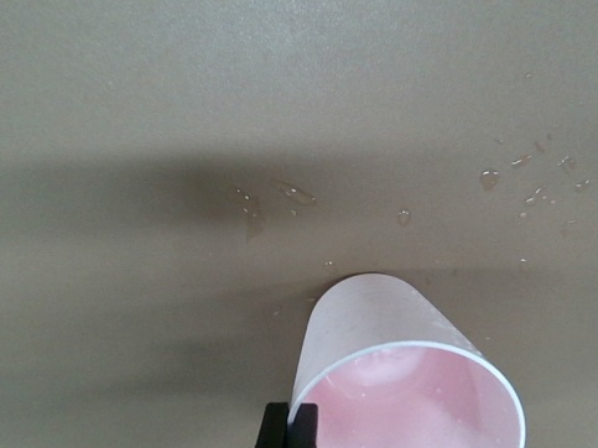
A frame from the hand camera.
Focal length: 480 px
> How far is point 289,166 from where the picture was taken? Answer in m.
0.20
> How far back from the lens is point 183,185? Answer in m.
0.20
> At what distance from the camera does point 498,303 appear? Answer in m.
0.23
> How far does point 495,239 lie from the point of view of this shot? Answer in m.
0.22
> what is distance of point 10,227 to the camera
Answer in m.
0.19
